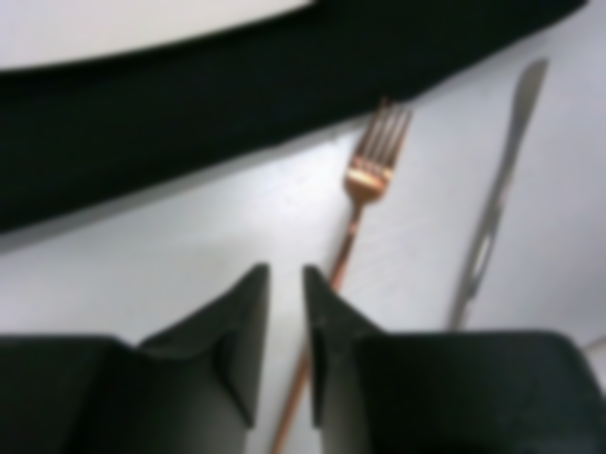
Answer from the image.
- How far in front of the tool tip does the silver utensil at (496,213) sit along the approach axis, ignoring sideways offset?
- 73 mm
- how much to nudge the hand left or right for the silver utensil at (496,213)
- right: 126 mm
